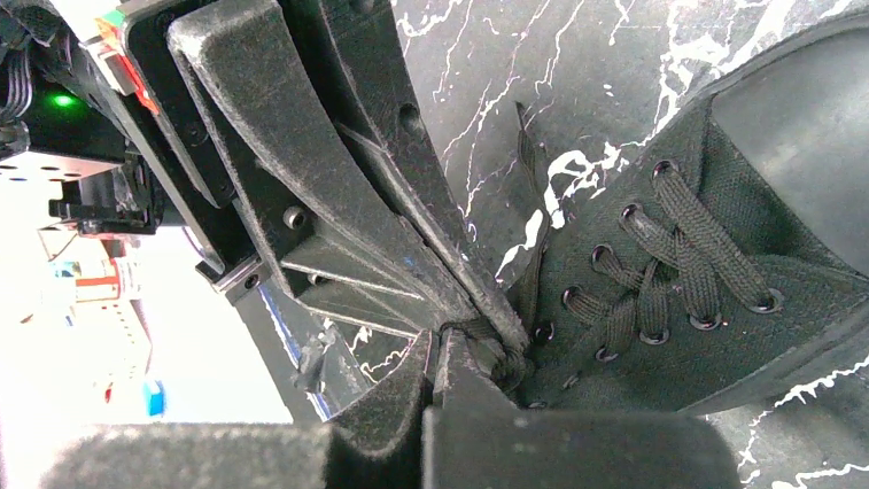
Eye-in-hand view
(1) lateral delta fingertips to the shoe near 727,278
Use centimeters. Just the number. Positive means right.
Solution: 8.0
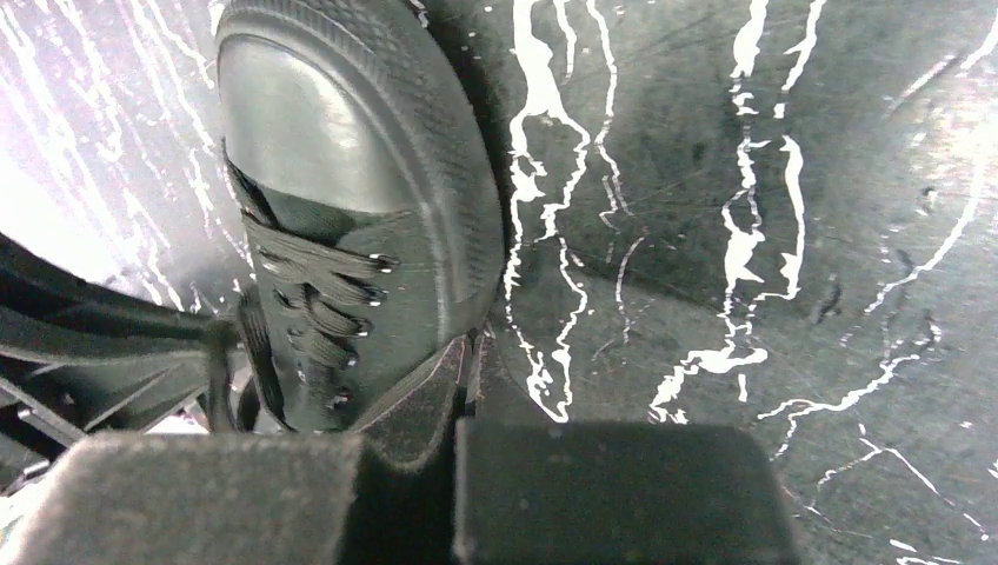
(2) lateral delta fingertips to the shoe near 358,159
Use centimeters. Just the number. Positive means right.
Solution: -2.8
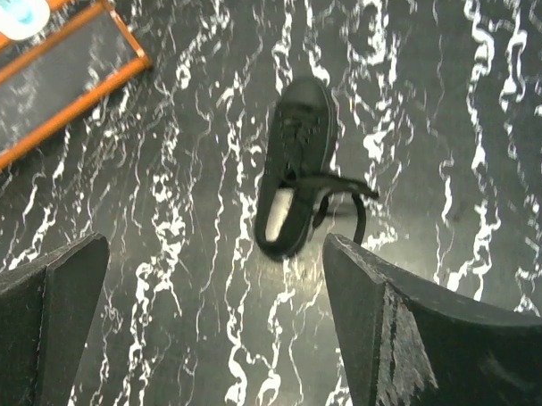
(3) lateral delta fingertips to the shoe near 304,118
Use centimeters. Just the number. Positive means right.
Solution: 10.4
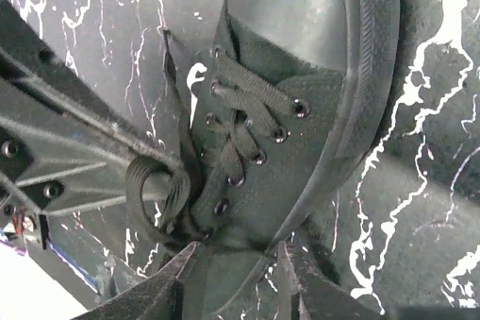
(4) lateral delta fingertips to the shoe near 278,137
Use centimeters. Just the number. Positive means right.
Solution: 1.7
